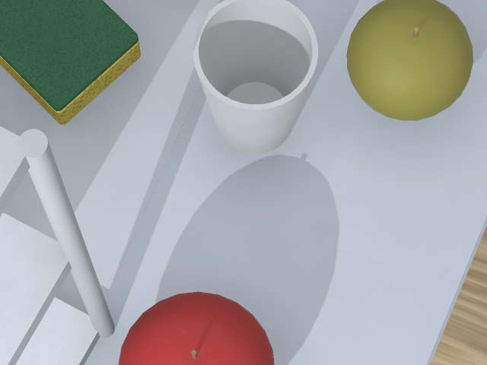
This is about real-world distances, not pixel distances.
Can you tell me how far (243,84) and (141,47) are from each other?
0.064m

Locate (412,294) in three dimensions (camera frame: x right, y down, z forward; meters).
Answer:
(0.094, 0.063, 0.964)

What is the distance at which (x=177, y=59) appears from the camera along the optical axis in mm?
1005

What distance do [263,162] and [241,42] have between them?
0.256 ft

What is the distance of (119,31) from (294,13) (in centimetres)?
12.3

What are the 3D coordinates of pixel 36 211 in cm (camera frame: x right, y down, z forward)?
(-11.7, 1.7, 97.8)

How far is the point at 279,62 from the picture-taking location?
3.158ft

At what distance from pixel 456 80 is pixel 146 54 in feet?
0.605

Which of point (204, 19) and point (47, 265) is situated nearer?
point (47, 265)

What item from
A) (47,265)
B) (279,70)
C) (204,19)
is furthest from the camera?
(279,70)

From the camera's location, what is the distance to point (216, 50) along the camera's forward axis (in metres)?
0.935

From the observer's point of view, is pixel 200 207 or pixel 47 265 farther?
pixel 200 207

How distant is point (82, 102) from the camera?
985 millimetres

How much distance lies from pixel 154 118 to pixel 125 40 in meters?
0.050

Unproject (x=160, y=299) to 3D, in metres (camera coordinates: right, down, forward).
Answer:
(-0.047, 0.065, 0.964)

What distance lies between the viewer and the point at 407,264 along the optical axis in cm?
96.9

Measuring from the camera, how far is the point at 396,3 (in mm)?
953

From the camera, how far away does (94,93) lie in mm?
989

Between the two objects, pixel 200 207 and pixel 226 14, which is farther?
pixel 200 207

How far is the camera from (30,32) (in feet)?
3.203

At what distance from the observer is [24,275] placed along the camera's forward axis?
31.06 inches

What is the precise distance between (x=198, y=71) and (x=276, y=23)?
0.060 m

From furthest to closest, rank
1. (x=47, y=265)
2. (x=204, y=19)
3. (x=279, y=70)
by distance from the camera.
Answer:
1. (x=279, y=70)
2. (x=204, y=19)
3. (x=47, y=265)
